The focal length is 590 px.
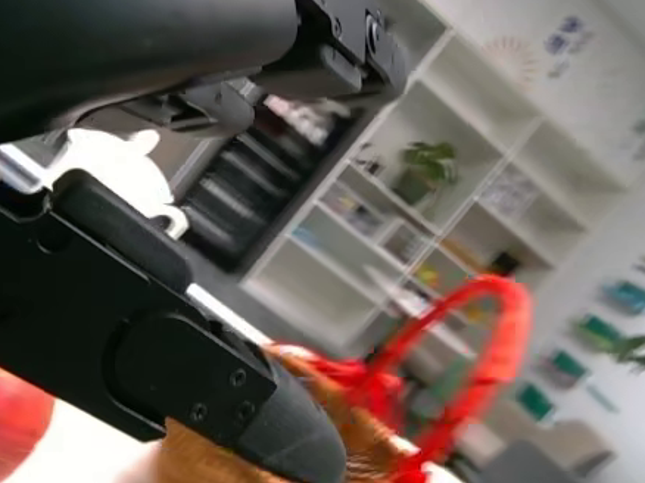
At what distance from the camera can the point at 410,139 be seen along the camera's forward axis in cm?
365.2

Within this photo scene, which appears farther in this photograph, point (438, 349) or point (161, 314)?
point (438, 349)

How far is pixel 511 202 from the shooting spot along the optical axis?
3.770 metres

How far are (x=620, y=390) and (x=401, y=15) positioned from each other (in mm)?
2380

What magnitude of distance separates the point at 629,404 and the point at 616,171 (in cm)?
149.1

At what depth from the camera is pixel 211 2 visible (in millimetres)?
65

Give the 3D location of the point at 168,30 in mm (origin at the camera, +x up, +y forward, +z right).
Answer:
(23, 61, -17)

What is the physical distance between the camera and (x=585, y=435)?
2.858 m

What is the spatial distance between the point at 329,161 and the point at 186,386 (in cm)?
353.8

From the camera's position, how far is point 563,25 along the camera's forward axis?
3389 mm

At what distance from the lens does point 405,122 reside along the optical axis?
11.891 ft

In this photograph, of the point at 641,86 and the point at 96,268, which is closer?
the point at 96,268

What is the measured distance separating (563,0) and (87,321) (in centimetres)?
382.2

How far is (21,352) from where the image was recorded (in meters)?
0.083

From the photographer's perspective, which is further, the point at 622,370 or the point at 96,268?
the point at 622,370

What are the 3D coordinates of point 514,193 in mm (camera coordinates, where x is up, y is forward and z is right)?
(307, 3756, 1212)

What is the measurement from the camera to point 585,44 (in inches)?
135.31

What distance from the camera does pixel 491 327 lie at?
3822mm

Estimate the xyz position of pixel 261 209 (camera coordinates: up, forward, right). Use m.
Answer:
(0.199, 3.626, -0.384)

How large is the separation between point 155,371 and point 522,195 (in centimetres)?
390.0

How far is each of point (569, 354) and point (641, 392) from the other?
0.535m
